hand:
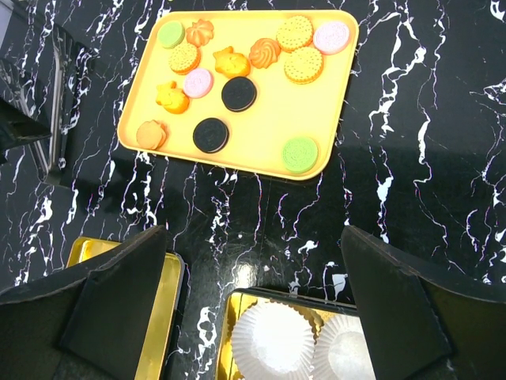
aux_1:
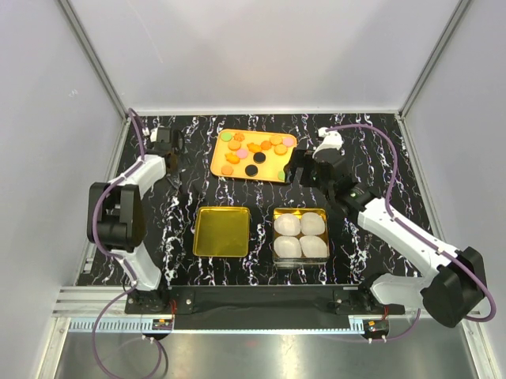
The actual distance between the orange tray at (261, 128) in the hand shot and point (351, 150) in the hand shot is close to 0.114 metres.
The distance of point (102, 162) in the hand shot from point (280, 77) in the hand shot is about 0.288 metres.
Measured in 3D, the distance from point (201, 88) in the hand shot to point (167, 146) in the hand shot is 0.092 metres.
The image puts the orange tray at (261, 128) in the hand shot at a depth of 0.389 metres.
